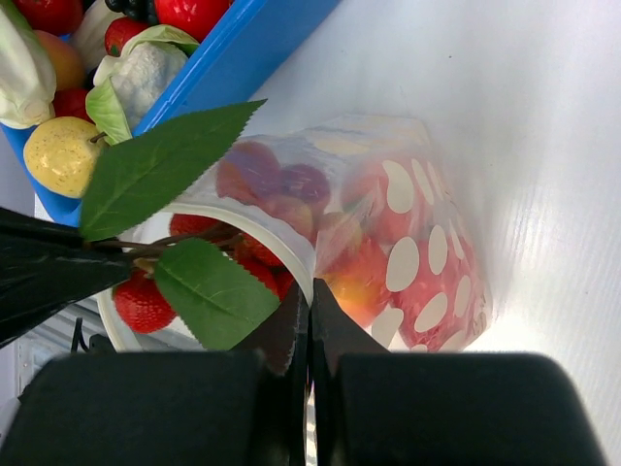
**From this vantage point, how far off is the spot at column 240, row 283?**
The spot at column 240, row 283 sits about 0.159m away.

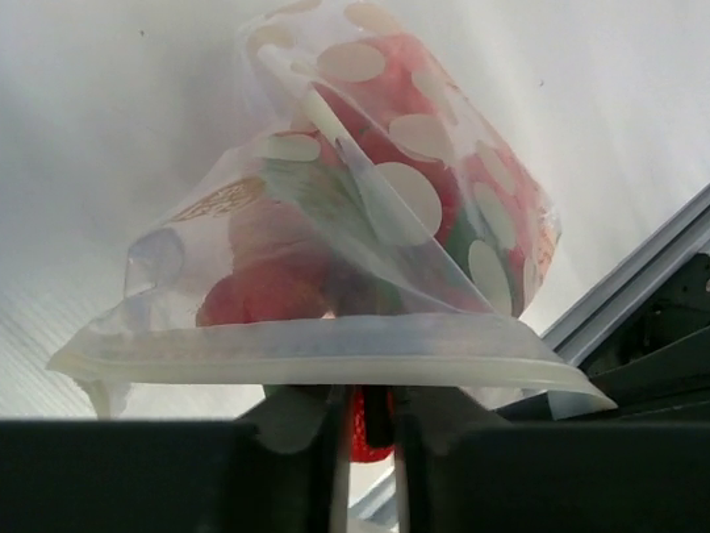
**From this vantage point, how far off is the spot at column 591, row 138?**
The spot at column 591, row 138 sits about 0.446m away.

